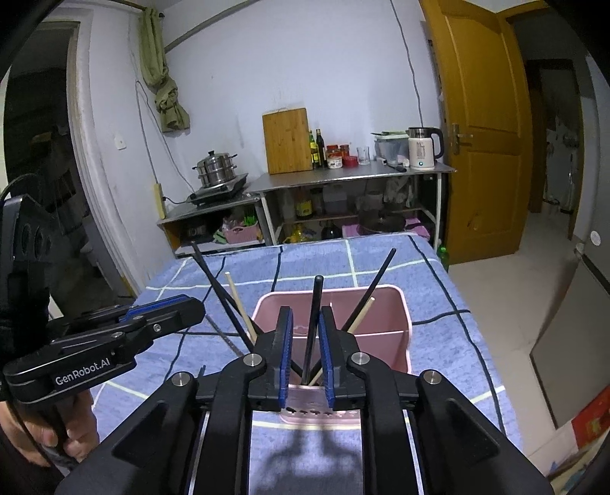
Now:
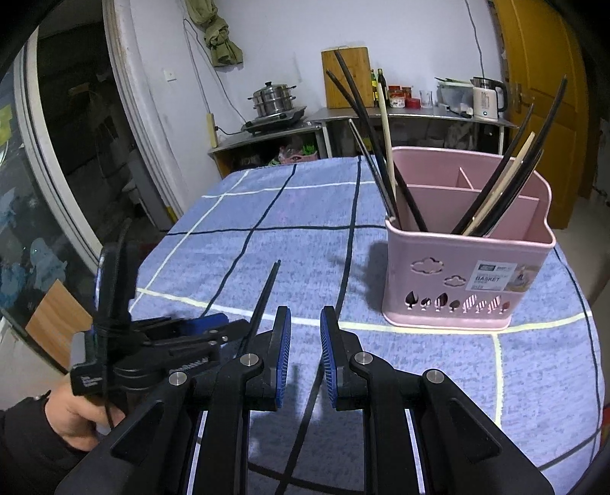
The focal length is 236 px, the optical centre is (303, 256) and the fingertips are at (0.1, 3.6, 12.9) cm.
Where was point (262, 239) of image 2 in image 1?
[191, 343]
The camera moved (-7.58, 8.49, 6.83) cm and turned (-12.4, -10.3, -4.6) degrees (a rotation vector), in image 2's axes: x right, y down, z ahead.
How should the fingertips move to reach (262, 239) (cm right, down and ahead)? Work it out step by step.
In image 1: (191, 343)
Lens distortion: too large to triangulate
Depth ≈ 36.4 cm
Right of the camera = (x − centre x) × depth / focal length = (262 − 303) × 36.4 / 236 = -6.3 cm
Down from the camera = (y − centre y) × depth / focal length = (239 − 256) × 36.4 / 236 = -2.6 cm
From the fingertips = (right, down, depth) − fingertips = (-6.3, -2.6, 36.4) − (0.1, 3.6, 12.9) = (-6.4, -6.2, 23.5) cm
Between the fingers? no
